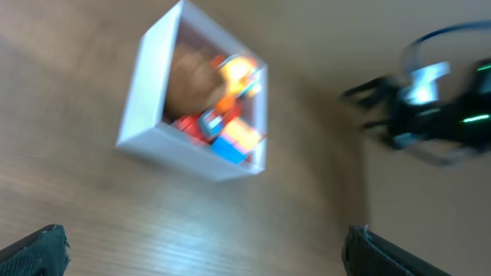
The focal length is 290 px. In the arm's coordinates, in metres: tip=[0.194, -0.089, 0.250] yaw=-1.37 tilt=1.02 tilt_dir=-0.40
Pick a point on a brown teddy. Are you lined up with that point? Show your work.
Brown teddy: at (197, 85)
Where the gripper would land if lowered vertically: (20, 232)
Error right in the picture ≈ 0.152 m
Error up in the picture ≈ 0.184 m
Picture right, in the arm's axes = (cos(yaw), sin(yaw)) = (cos(-1.37), sin(-1.37)) = (0.199, -0.980)
Picture up, in the arm's axes = (-sin(yaw), cos(yaw)) = (0.980, 0.199)
Move = error right × picture right + error up × picture up = 0.152 × (0.199, -0.980) + 0.184 × (0.980, 0.199) = (0.211, -0.112) m
Goal = tip + move = (0.194, -0.089) + (0.211, -0.112) = (0.405, -0.201) m
Length of the move = √(0.211² + (-0.112)²) = 0.239 m
Lined up (within 0.02 m)? 0.239 ≥ 0.02, so no
